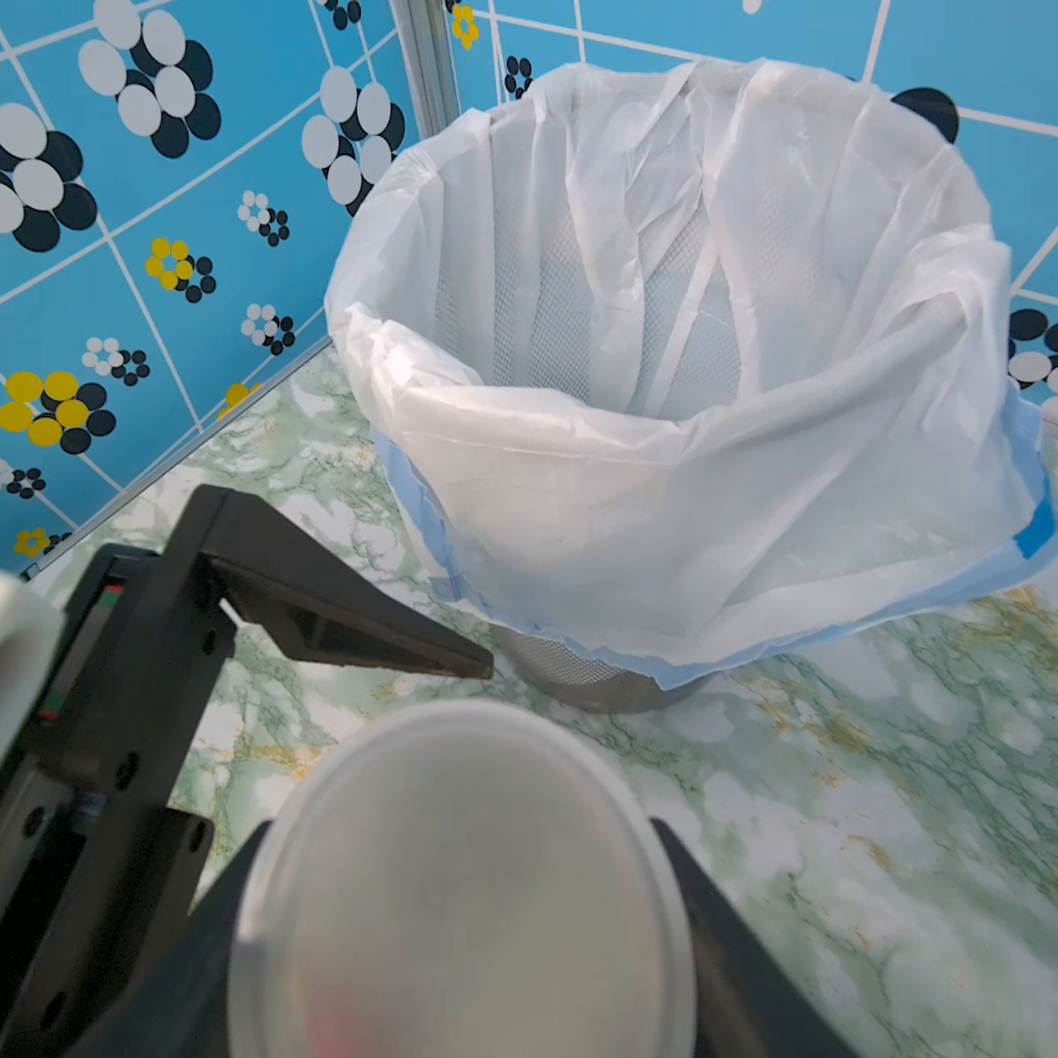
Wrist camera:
The white plastic bag lies at roughly 0.349 metres from the camera.
The span of the white plastic bag from edge to edge is 0.199 metres.
